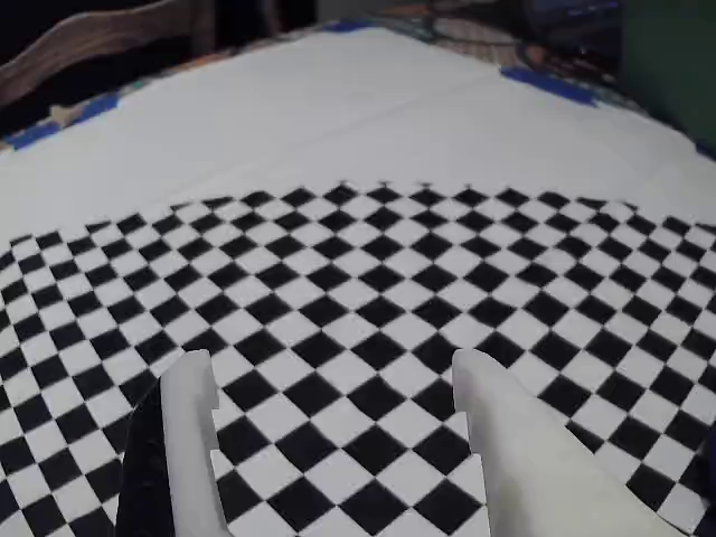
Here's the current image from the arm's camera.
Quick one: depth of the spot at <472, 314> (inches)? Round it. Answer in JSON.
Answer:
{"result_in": 12}
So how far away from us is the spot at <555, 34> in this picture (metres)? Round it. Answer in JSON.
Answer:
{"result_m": 0.72}
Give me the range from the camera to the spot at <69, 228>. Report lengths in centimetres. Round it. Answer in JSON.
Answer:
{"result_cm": 37}
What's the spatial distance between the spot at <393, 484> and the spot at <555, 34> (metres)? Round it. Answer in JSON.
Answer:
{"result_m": 0.65}
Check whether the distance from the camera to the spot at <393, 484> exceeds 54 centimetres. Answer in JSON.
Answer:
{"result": false}
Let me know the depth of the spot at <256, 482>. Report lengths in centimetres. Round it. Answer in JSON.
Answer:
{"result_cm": 23}
